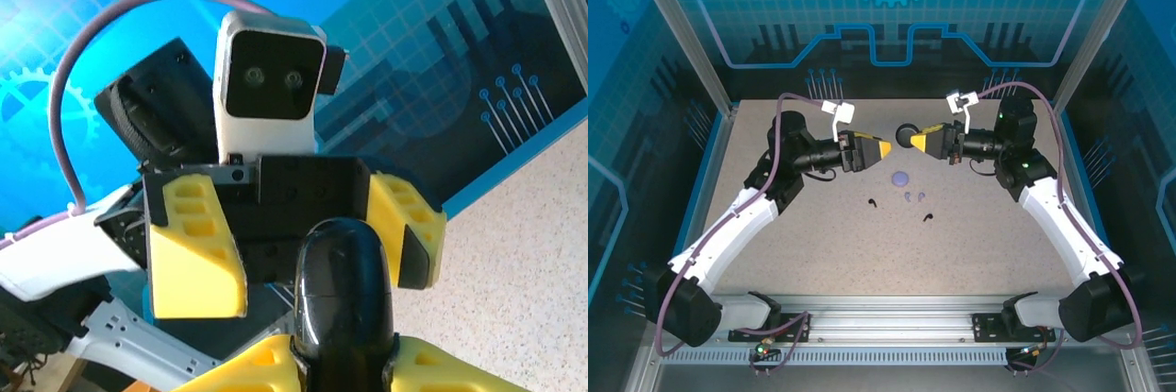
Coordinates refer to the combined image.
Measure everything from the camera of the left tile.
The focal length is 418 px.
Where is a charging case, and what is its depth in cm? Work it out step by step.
Pixel: (342, 337)
Edge pixels: (294, 324), (392, 324)
Apparent size = 392 − 294 = 98 px
Actual size ≈ 2.0 cm
Depth = focal length × actual size / apparent size = 418 × 2.0 / 98 = 8.5 cm
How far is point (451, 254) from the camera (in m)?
0.700
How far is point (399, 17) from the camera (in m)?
0.703
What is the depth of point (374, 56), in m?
0.719
